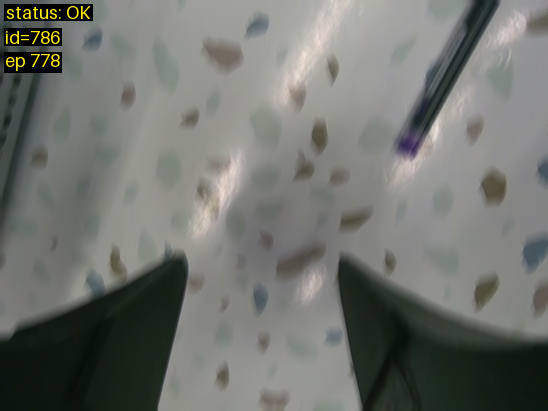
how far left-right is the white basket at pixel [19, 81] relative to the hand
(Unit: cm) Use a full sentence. For the fingers to line up with the white basket at pixel [19, 81], the hand should shift 11.7 centimeters to the left.
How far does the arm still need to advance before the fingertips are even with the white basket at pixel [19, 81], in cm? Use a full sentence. Only counting the approach direction, the white basket at pixel [19, 81] is forward of the fingertip plane by 7.2 centimeters.
